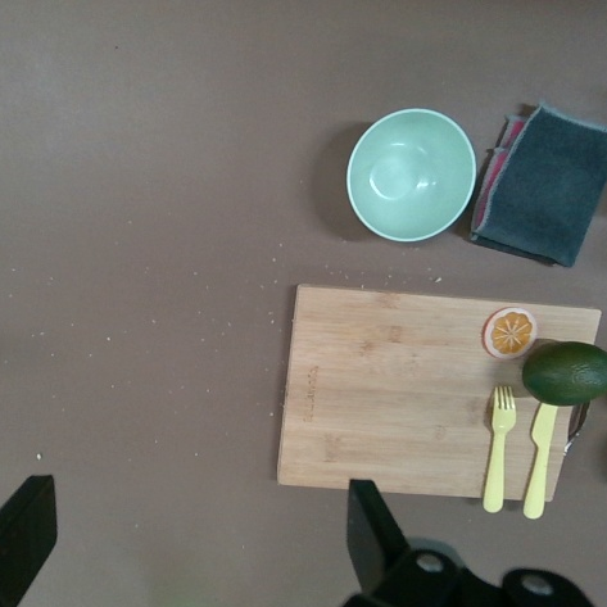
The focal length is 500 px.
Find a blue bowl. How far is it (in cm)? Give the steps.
Location: (411, 170)
Opposite edges: (411, 109), (411, 240)
Span in pixels = 240 − 109 = 131 px
True span ≈ 11.9 cm
Distance from the camera = focal length × true span / span in pixels = 500 × 11.9 / 131 = 45.4 cm
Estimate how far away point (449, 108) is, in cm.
49.2
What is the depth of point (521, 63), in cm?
48.2
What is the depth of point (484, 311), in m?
0.526
